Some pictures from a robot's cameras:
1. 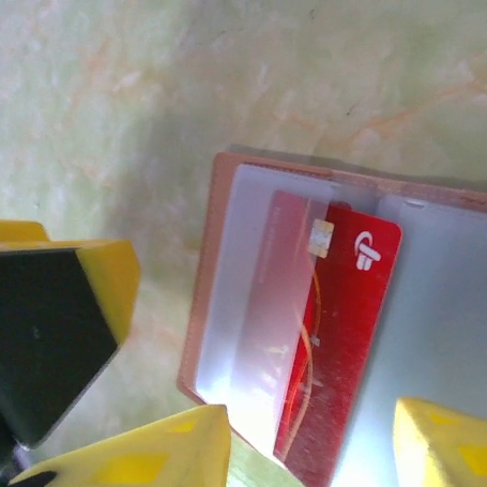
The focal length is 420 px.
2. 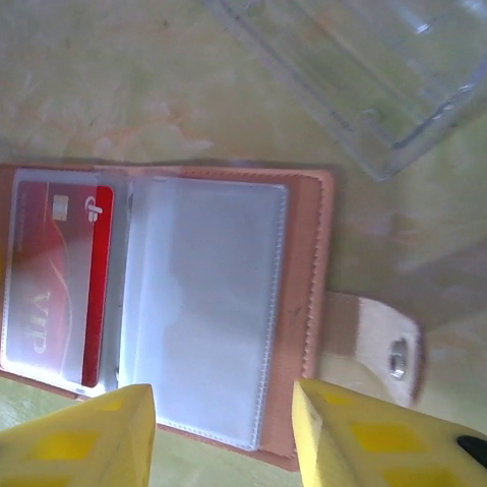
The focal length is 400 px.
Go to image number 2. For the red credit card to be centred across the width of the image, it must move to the right.
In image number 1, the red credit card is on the right.
